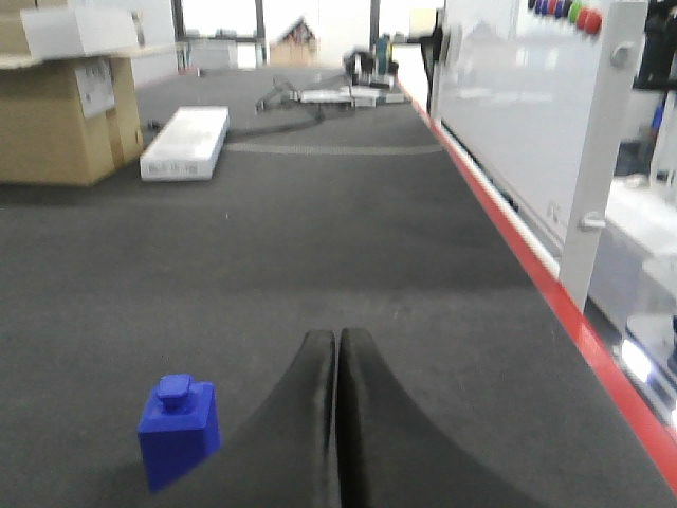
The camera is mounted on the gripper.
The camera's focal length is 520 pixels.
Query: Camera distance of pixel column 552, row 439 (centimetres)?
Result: Around 42.4 centimetres
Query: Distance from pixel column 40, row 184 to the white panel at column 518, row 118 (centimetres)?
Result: Around 89.5 centimetres
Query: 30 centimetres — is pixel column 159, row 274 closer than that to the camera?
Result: No
